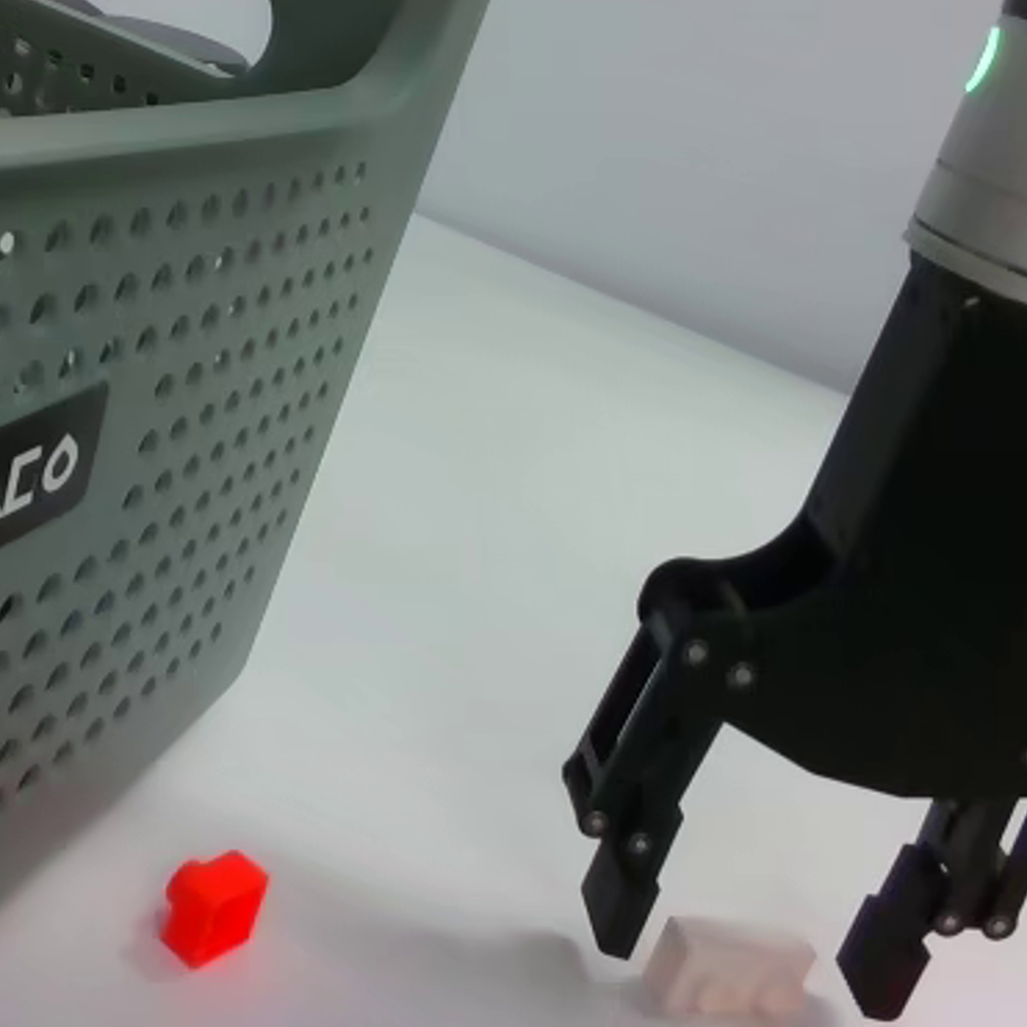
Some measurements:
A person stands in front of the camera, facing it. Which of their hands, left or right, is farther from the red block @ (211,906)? Left
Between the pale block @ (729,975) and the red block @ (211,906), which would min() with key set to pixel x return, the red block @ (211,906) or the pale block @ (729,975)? The red block
